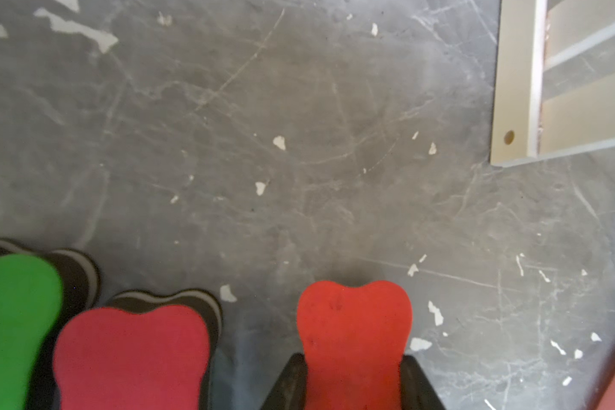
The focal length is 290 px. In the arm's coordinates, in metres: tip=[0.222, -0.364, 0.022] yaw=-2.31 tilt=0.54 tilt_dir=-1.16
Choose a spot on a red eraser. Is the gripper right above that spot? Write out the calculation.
Red eraser: at (353, 329)
Where the gripper would land: (347, 371)
Offset right in the image ≈ 0.001 m
Offset up in the image ≈ 0.014 m
Image right, in the arm's axes = (cos(yaw), sin(yaw)) = (cos(-2.31), sin(-2.31)) = (-0.674, -0.739)
Image up, in the arm's axes = (-sin(yaw), cos(yaw)) = (0.739, -0.674)
Move = offset right × image right + offset up × image up = 0.001 × (-0.674, -0.739) + 0.014 × (0.739, -0.674) = (0.010, -0.010) m
New position = tip + move = (0.222, -0.364) + (0.010, -0.010) = (0.232, -0.374) m
Length of the move = √(0.010² + (-0.010)²) = 0.014 m
Lined up (within 0.02 m)? 0.014 < 0.02, so yes
